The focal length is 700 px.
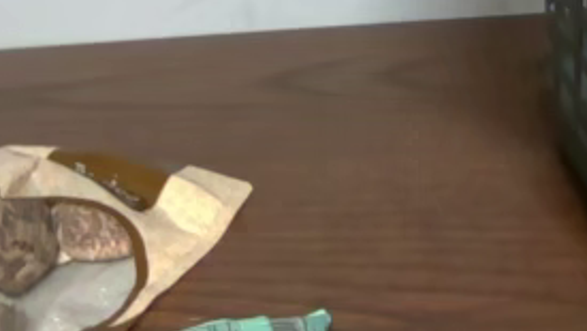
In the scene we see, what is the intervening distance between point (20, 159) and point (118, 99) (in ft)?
0.567

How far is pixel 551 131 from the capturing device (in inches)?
17.70

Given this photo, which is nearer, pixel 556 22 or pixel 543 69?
pixel 556 22

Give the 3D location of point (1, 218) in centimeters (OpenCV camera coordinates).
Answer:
(-14.4, 2.6, 34.5)

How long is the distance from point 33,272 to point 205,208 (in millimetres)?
97

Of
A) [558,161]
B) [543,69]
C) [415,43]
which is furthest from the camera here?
[415,43]

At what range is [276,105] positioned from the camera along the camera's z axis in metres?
0.507

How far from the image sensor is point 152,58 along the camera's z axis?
593 mm

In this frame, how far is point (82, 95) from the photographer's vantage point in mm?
545

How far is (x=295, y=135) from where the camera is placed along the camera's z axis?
0.471 m

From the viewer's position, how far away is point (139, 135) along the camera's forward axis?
48.7 centimetres

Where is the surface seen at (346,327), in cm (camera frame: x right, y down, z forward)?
(2.5, 7.5, 32.4)

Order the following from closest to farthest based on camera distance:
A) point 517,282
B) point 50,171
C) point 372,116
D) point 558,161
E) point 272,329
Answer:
point 272,329, point 517,282, point 50,171, point 558,161, point 372,116

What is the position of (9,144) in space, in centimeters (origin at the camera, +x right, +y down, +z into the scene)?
(-20.1, -1.5, 49.3)

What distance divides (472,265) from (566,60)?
13.0 centimetres

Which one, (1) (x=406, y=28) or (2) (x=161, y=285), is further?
(1) (x=406, y=28)

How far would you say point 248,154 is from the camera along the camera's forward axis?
1.492 feet

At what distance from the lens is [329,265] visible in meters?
0.362

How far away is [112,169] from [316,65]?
0.683ft

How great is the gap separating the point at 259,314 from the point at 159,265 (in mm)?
63

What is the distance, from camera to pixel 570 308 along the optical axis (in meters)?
0.323

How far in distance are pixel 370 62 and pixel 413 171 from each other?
0.509 feet
